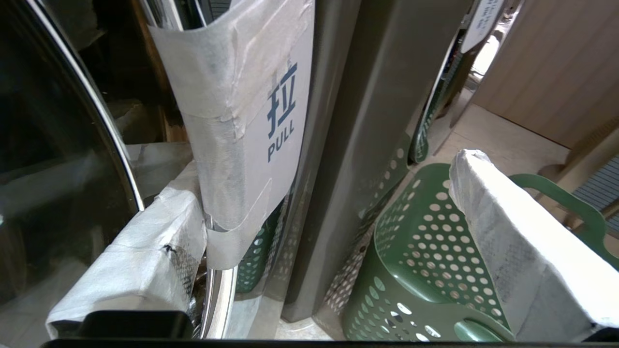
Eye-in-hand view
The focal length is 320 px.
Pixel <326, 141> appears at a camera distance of 250 mm.
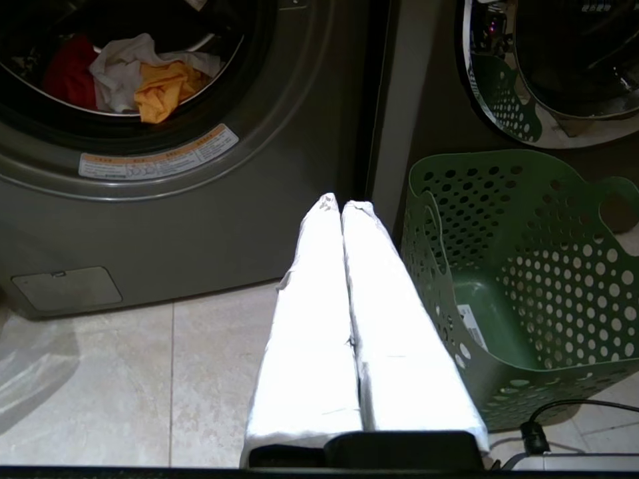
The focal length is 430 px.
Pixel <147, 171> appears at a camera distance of 654 mm.
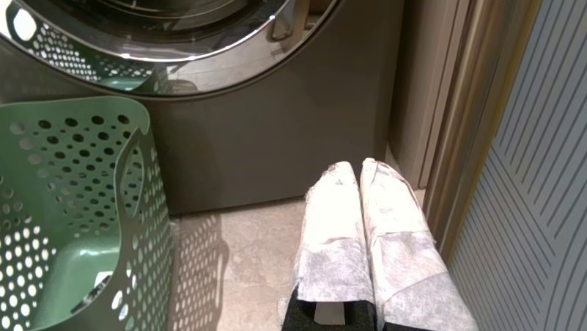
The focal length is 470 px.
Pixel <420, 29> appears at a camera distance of 763 mm.
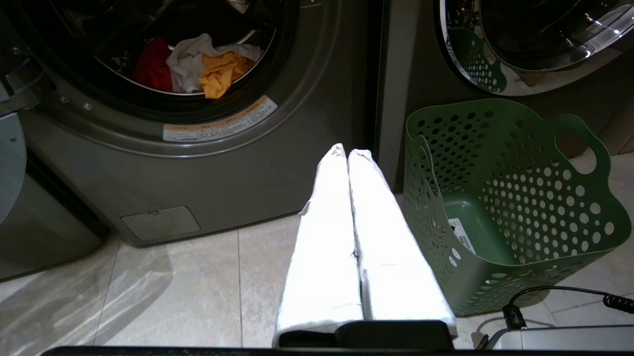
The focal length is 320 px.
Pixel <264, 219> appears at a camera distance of 875 mm.
